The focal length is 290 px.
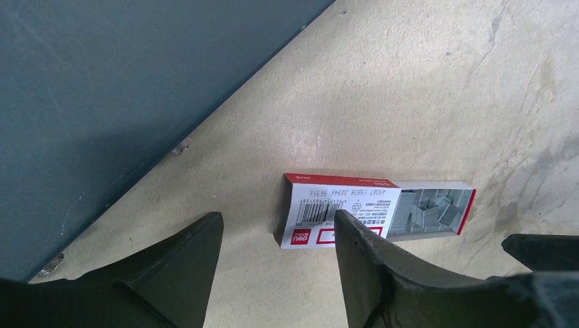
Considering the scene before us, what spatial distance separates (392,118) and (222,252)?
122mm

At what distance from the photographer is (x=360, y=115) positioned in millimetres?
161

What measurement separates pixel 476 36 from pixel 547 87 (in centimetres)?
8.2

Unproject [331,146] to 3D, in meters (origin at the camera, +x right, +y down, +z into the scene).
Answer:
(0.021, -0.011, 0.161)

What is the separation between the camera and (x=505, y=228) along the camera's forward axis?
0.802 feet

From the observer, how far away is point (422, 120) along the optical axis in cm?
17.6

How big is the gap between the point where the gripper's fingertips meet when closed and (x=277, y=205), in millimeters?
14

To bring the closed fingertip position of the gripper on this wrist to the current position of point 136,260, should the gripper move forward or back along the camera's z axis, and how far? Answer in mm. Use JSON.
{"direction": "back", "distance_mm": 64}

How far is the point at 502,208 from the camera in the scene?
0.768 ft

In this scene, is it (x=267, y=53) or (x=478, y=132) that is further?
(x=478, y=132)

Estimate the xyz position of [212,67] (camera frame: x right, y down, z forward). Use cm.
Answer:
(-2.4, -2.9, 8.6)

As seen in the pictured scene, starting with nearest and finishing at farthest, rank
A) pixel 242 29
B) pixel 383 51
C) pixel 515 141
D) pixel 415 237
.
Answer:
pixel 242 29 < pixel 383 51 < pixel 415 237 < pixel 515 141

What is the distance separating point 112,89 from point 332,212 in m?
0.113

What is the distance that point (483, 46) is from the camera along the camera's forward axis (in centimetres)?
17.3

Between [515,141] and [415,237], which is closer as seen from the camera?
[415,237]

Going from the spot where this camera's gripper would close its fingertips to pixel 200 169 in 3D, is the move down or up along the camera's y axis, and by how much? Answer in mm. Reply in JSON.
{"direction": "up", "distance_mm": 24}

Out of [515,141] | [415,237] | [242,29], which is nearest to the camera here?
[242,29]

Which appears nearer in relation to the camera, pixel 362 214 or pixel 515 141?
pixel 362 214

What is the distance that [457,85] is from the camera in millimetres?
177

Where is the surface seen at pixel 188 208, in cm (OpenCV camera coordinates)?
(-5.2, 2.0, 14.5)

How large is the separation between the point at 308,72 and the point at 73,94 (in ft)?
0.318

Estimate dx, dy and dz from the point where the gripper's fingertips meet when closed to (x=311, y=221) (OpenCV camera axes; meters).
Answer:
(0.017, 0.003, 0.005)

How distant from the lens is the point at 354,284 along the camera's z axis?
0.102 meters

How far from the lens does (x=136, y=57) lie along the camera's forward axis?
7.9cm

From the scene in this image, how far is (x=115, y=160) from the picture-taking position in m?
0.086

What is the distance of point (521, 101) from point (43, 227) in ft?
0.871

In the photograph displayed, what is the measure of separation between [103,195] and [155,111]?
30 mm
